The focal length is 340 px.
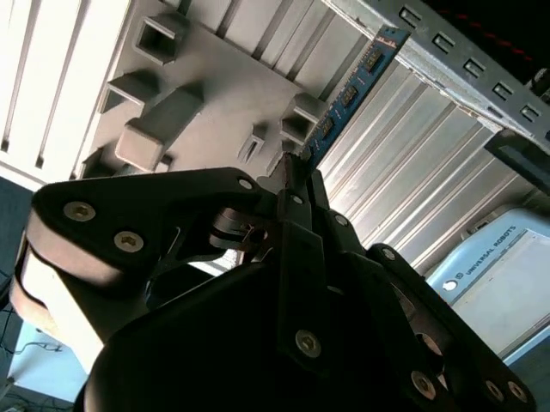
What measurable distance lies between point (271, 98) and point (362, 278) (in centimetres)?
28.5

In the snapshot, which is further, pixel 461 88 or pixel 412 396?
pixel 461 88

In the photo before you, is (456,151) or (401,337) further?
(456,151)

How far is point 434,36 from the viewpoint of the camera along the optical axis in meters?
0.169

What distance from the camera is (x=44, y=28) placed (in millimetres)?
324

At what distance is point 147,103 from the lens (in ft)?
1.061

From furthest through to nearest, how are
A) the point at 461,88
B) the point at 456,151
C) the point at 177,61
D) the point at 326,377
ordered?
the point at 456,151
the point at 177,61
the point at 461,88
the point at 326,377

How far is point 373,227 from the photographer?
0.432m

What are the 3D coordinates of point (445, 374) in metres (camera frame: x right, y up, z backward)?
(0.048, -0.048, -0.094)

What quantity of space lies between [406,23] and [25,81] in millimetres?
375

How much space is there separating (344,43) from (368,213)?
0.652 ft

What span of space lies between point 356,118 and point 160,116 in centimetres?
20.2

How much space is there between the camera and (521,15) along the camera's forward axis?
17.5 centimetres

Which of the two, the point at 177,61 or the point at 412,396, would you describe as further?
the point at 177,61

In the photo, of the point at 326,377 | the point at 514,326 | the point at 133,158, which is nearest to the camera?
the point at 326,377

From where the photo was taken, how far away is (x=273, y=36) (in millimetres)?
322

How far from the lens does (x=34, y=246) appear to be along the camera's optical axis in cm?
7.4

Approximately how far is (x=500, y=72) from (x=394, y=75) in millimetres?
171

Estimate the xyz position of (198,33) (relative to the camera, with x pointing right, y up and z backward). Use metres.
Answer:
(-0.070, 0.160, -0.318)

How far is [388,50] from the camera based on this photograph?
0.450 ft

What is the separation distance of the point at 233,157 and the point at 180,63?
11.0 centimetres

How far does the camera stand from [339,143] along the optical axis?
0.376 meters

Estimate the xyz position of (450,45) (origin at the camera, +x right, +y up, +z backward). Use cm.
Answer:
(8.9, 8.0, -17.0)
